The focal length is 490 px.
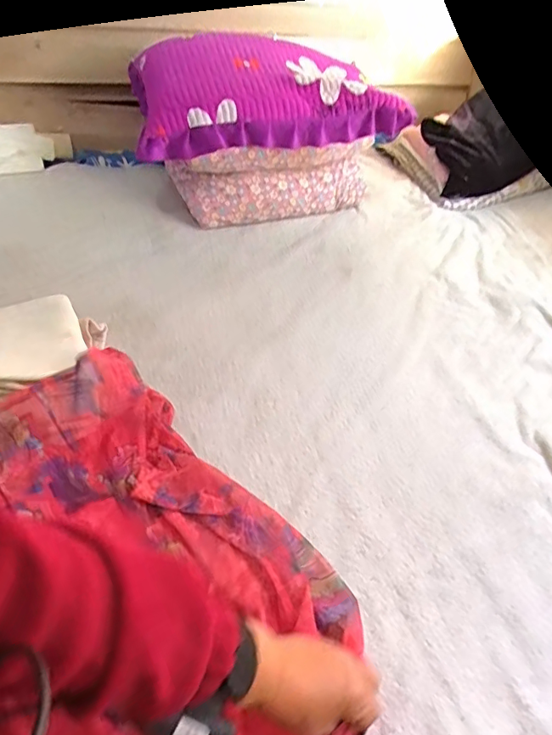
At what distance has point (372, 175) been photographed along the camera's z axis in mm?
1352

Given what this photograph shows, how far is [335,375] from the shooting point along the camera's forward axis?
2.925 ft

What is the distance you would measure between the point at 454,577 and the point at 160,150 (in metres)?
0.977

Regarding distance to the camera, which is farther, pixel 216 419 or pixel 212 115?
pixel 212 115

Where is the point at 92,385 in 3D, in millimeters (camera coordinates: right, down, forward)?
(-273, 27, 737)

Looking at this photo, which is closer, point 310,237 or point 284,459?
point 284,459

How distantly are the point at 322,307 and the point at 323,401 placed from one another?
0.855ft

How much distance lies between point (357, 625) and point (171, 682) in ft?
1.147

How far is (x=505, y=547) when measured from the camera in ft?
2.316

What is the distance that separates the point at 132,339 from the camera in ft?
2.956

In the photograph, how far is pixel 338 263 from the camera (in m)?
1.134

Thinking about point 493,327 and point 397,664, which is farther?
point 493,327

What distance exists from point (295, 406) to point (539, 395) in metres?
0.461

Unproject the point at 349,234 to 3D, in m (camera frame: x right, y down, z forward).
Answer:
(0.178, -0.323, 1.201)

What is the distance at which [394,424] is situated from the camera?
2.737 feet

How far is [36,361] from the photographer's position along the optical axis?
0.746 m

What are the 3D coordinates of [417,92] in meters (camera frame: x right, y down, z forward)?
(0.453, -0.882, 1.584)

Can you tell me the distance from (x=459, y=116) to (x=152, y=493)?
131.4cm

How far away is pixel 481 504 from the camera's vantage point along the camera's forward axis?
753 millimetres

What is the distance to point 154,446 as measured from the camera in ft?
2.416

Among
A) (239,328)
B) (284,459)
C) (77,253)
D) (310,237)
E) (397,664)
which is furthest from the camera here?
(310,237)

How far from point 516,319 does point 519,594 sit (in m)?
0.590

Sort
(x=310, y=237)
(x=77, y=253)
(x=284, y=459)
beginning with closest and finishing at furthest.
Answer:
1. (x=284, y=459)
2. (x=77, y=253)
3. (x=310, y=237)
